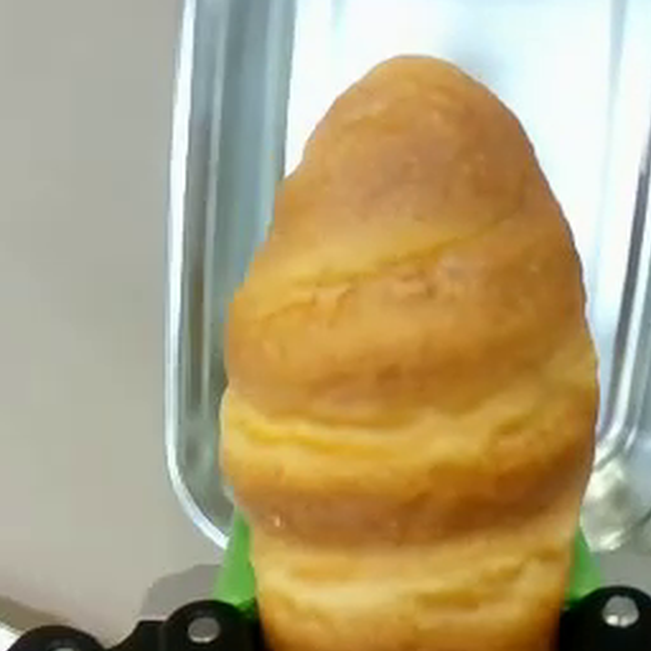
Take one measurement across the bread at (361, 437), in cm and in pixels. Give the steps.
Actual size ~ 4.5 cm
Edge pixels: (220, 428), (593, 453)
Size in the image = sqrt((593 - 220)**2 + (453 - 428)**2) = 374 px
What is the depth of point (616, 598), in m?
0.10
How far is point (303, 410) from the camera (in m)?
0.10
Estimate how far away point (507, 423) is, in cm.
10.0
